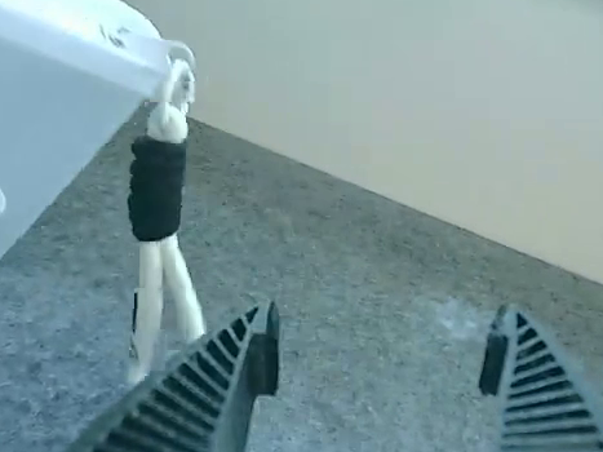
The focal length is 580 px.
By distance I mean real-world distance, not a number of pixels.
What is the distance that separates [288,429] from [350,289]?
12.1cm

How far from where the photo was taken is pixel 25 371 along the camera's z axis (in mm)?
286

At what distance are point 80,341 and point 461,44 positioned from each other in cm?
35.0

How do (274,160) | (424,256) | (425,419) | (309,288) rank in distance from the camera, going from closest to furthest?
(425,419)
(309,288)
(424,256)
(274,160)

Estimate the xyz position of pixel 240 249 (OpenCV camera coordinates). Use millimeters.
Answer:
(-41, 16, 399)

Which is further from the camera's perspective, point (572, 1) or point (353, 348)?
point (572, 1)

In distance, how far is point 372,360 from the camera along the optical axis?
0.345 meters

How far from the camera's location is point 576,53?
1.435 ft

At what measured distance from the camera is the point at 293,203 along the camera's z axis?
18.14 inches

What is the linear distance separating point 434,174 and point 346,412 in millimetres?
271

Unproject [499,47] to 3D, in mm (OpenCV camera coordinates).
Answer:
(156, -141, 450)

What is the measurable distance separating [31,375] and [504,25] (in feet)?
1.298

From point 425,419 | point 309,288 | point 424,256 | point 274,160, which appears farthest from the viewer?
point 274,160

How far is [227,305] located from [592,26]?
336 millimetres

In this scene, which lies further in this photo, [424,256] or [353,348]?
[424,256]

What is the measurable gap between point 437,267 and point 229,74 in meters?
0.248

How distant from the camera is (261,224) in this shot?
42.8cm

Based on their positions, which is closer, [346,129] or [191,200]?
[191,200]

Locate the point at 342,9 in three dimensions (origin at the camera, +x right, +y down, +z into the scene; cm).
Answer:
(3.3, -17.5, 46.4)

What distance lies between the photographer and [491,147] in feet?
1.612

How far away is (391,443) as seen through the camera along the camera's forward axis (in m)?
0.301

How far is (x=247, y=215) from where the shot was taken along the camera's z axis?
1.422 feet

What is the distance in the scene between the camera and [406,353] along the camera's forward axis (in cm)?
35.7
